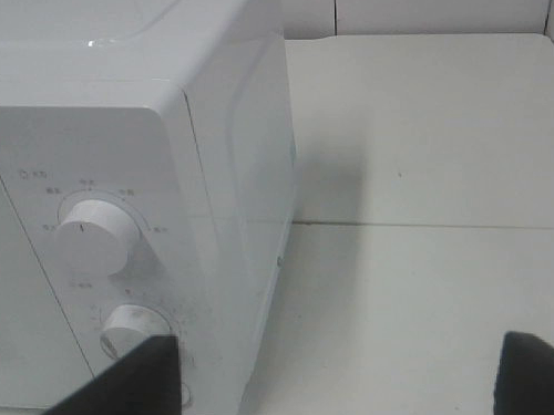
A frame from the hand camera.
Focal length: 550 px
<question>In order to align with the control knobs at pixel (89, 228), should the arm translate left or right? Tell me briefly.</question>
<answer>To center on the control knobs at pixel (89, 228), the arm must translate left.</answer>
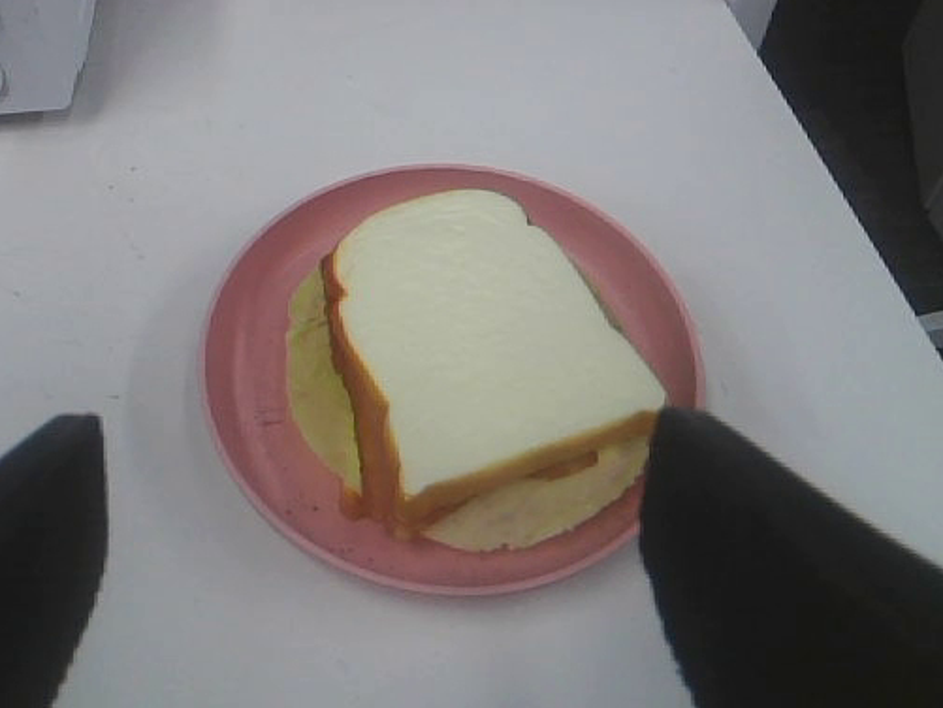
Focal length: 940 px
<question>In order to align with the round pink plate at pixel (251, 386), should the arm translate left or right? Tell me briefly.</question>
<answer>To center on the round pink plate at pixel (251, 386), the arm must translate left.</answer>
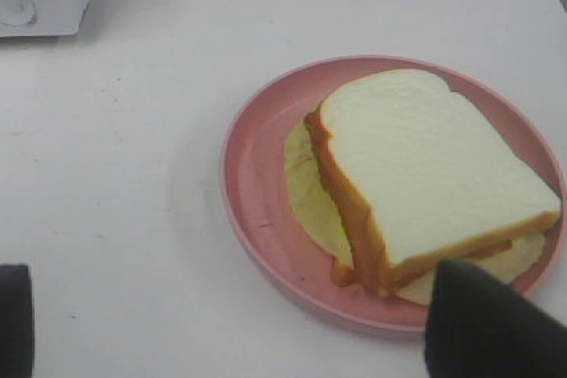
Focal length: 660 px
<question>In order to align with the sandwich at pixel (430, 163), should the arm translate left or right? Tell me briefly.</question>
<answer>To center on the sandwich at pixel (430, 163), the arm must translate right.</answer>
